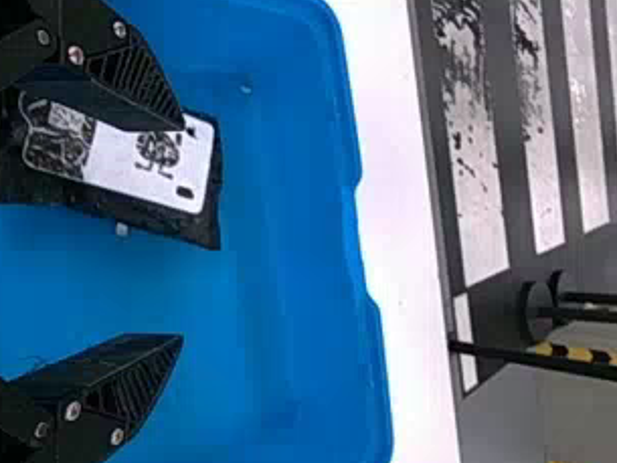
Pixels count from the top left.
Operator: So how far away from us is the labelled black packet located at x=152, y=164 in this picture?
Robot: Maybe 24.1 centimeters.
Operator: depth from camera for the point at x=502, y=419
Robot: About 199.7 centimeters.
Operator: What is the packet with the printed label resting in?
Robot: A blue bin
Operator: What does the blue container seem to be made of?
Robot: It seems to be made of plastic.
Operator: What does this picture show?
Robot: A black two-fingered gripper is over a blue bin holding a dark packet with a white printed label, beside a floor with black and white stripes.
